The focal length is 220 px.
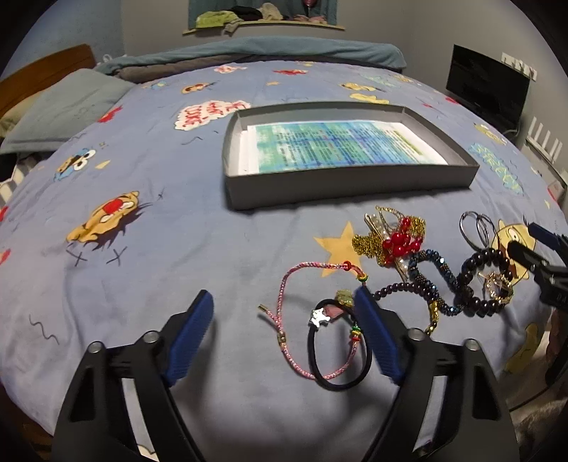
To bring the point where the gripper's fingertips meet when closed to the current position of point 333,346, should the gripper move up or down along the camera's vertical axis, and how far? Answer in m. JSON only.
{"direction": "down", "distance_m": 0.037}

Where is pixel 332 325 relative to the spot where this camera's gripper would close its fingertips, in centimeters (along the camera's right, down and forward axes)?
(3.2, 2.5, 0.3)

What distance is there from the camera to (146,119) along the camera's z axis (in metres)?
0.372

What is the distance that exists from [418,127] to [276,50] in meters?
0.999

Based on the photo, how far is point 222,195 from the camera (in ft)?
0.651

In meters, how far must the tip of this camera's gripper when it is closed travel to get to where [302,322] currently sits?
0.025

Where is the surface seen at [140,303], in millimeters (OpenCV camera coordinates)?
(-103, 49, 128)

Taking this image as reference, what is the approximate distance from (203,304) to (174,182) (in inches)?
7.09

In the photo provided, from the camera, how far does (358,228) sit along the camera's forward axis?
6.89 inches

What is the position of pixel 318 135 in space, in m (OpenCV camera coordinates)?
(0.048, -0.138, 0.281)

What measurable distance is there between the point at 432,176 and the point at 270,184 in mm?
167

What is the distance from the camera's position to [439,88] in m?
1.214

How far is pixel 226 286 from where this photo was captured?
5.67 inches

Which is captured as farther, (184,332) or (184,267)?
(184,267)

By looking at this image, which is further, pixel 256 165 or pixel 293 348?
pixel 256 165

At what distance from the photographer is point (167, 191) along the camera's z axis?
21.4 cm

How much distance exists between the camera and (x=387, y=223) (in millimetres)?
176

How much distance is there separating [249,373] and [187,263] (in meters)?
0.090

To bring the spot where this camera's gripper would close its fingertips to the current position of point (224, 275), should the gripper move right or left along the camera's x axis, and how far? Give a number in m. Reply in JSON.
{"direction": "left", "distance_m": 0.042}

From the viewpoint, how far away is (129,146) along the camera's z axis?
29.2 cm

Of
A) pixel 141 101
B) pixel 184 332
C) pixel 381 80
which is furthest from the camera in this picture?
pixel 381 80

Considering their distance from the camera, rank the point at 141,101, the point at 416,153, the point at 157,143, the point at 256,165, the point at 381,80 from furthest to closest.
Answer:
1. the point at 381,80
2. the point at 141,101
3. the point at 157,143
4. the point at 416,153
5. the point at 256,165

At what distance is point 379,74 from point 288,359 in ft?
3.594

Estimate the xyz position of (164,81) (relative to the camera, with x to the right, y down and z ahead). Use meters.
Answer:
(-0.513, -0.661, 0.663)

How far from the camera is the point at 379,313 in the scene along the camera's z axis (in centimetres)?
8.3

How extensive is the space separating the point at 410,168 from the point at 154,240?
0.238 m

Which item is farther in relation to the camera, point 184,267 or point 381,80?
point 381,80
